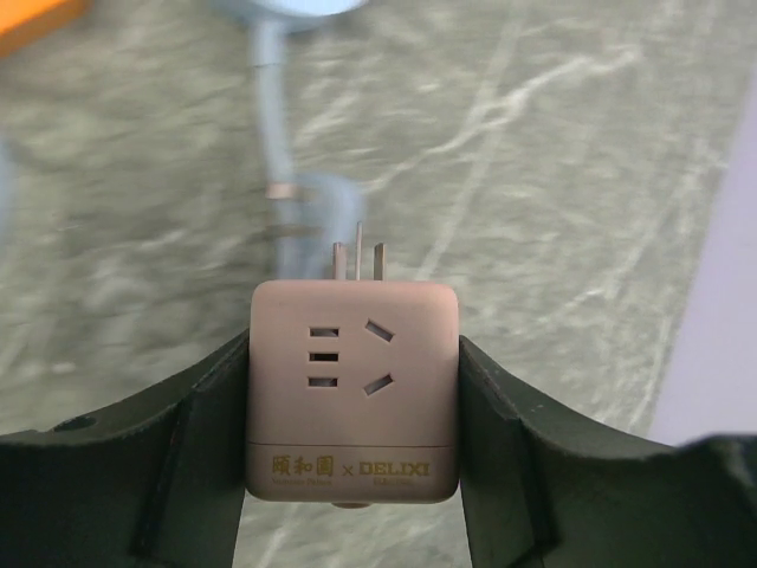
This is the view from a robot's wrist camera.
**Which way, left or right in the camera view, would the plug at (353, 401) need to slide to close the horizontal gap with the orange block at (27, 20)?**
left

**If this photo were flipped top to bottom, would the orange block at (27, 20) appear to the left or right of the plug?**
left

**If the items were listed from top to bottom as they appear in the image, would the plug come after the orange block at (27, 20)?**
yes

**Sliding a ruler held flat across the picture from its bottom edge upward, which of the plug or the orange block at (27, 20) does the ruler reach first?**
the plug

